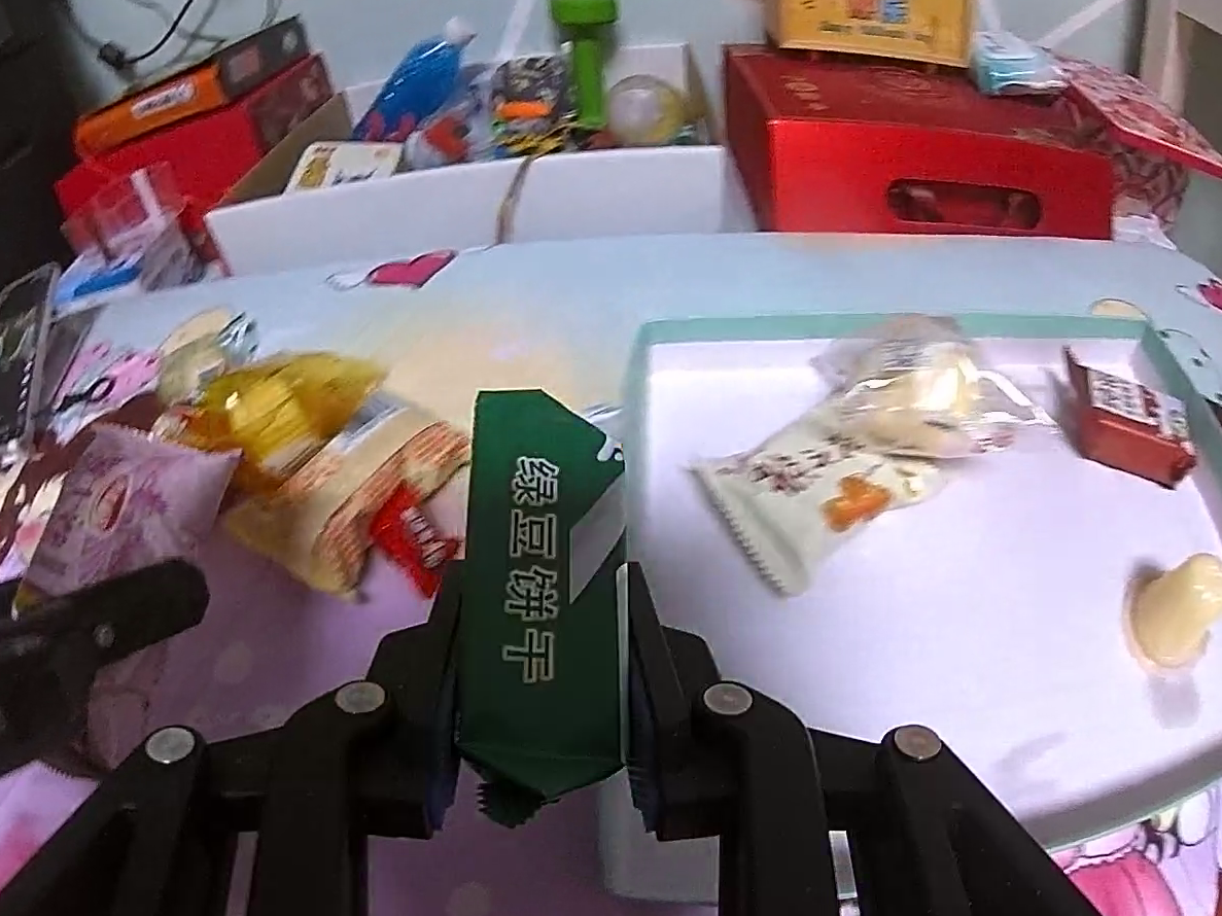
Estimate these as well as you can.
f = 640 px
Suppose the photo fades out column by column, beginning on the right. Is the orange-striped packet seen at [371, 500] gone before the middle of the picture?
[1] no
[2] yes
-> 1
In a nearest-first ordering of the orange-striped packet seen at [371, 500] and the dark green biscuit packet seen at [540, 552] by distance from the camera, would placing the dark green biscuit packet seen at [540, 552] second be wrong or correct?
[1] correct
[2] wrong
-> 2
